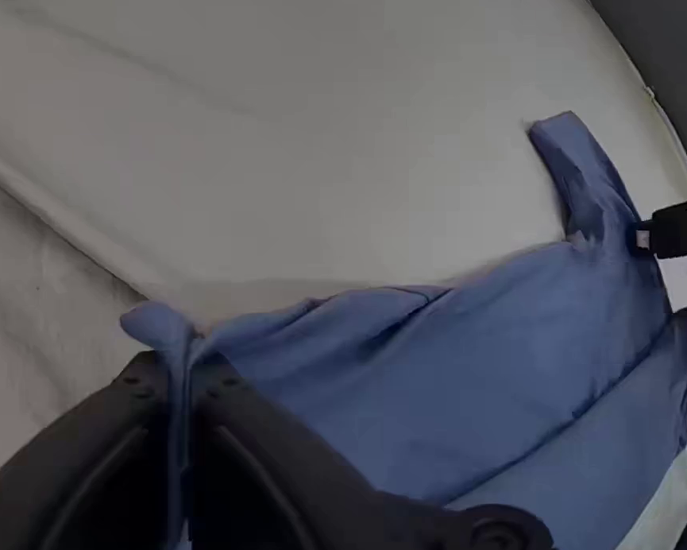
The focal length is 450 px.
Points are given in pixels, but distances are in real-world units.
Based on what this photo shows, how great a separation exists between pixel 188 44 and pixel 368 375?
23.1cm

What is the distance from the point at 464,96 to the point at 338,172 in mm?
196

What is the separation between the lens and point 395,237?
29.6 cm

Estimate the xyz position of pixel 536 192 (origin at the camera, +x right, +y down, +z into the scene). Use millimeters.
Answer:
(189, -67, 419)

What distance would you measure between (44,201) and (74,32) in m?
0.120

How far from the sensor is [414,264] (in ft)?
0.980

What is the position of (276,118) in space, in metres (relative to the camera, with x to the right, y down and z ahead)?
(-0.040, -0.099, 0.274)

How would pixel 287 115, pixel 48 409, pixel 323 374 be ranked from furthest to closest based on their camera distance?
pixel 287 115
pixel 323 374
pixel 48 409

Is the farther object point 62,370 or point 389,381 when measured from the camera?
point 389,381

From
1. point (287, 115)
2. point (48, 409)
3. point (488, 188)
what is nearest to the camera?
point (48, 409)

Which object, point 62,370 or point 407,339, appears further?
point 407,339

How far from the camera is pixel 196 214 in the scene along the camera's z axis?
224mm

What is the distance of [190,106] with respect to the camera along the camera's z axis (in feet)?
0.790

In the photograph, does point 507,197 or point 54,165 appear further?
point 507,197

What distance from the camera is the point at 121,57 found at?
0.224 metres

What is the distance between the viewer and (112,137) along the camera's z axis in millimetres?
208

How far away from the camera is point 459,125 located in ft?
1.253

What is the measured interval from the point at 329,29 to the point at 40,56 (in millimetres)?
230

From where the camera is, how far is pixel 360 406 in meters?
0.237

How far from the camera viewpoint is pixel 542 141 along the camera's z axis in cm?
44.6

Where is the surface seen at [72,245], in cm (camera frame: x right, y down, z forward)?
(-12.4, -1.0, 18.3)

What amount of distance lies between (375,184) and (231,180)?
4.05 inches

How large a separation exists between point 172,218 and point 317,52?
0.613 feet
